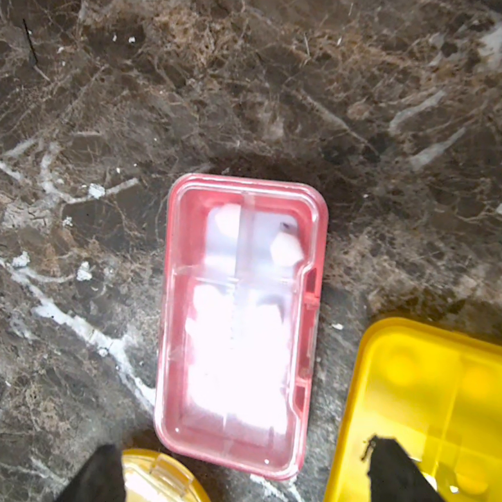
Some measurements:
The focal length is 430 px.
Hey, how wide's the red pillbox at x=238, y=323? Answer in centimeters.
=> Approx. 6.7 centimeters
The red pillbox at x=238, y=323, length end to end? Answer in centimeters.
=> Approx. 11.5 centimeters
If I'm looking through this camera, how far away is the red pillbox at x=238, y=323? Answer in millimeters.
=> Approx. 186 millimeters
